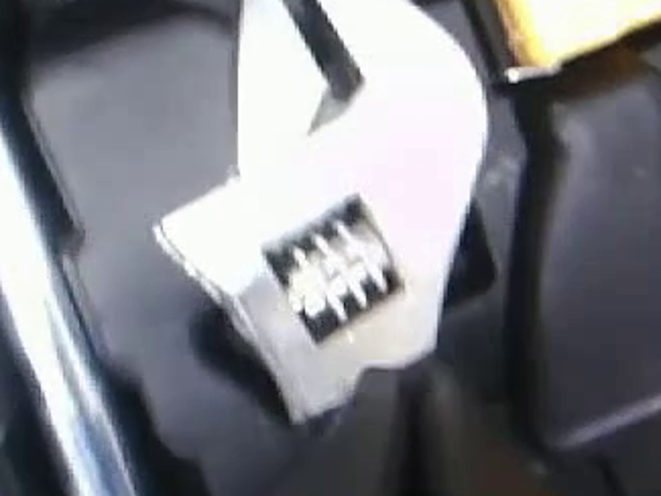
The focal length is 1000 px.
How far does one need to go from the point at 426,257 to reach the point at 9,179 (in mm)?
61

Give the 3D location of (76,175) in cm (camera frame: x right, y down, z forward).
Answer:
(-3.6, -1.0, 14.6)

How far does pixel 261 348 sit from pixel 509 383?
3.9 centimetres

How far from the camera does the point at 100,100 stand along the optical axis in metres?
0.146

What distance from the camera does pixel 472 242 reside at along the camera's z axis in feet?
0.506

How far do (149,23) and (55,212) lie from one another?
0.100 ft

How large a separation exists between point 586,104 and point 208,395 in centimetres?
7.0

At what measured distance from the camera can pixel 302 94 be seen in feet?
0.477

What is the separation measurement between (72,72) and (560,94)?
71 mm

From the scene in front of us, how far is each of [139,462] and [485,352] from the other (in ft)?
0.177

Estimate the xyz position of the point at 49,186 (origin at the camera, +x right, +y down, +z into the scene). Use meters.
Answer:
(-0.040, -0.009, 0.148)

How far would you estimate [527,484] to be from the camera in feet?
0.294

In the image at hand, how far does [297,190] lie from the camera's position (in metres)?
0.144

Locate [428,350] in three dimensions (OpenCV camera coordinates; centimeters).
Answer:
(1.4, 1.5, 14.7)

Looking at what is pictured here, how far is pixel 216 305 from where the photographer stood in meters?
0.148

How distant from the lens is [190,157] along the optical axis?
0.146 metres

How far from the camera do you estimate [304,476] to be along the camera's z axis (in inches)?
3.54

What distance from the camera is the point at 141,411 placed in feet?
0.488
